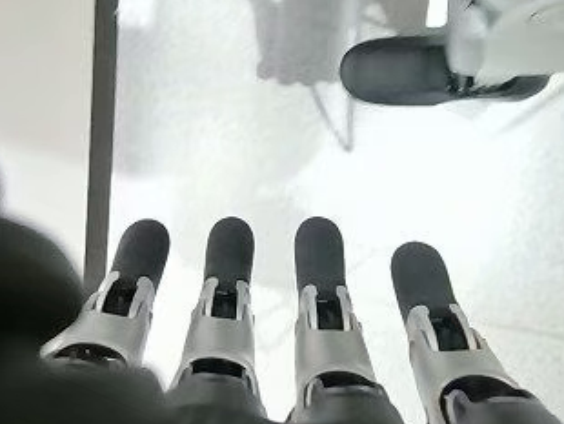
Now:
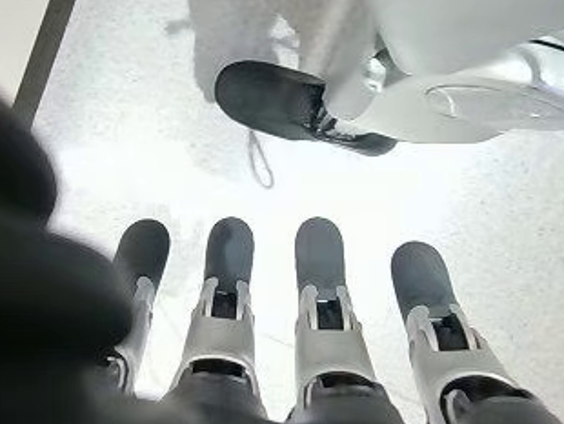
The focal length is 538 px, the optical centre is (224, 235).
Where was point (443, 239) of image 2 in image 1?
[531, 164]
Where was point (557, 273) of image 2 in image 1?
out of view
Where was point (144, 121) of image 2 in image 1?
[205, 133]
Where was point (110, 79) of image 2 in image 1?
[165, 104]
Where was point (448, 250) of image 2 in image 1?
[540, 173]
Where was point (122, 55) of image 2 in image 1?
[170, 80]
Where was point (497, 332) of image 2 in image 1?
out of view
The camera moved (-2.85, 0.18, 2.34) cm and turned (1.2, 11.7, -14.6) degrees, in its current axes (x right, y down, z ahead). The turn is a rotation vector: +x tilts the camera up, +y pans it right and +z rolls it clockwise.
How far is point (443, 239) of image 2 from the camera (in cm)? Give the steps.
In image 1: (531, 164)
Lens distortion: small
Corrected for the turn = (531, 164) rotated by (-1.2, -11.7, 14.6) degrees = (405, 240)
Disparity in x = 405 - 443 = -38 px
Pixels from centre = 405 - 224 = 181 px
Depth = (focal length · move right - pixels from centre · move ahead) / disparity = (538 · (-2.85) - 181 · 2.34) / (-38) = (-1533.3 - 423.54) / (-38) = -1956.84 / (-38) = 51.5 cm
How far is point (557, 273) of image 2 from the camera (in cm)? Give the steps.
In image 1: out of view, so can't triangulate
Depth by eye ≈ 51.6 cm
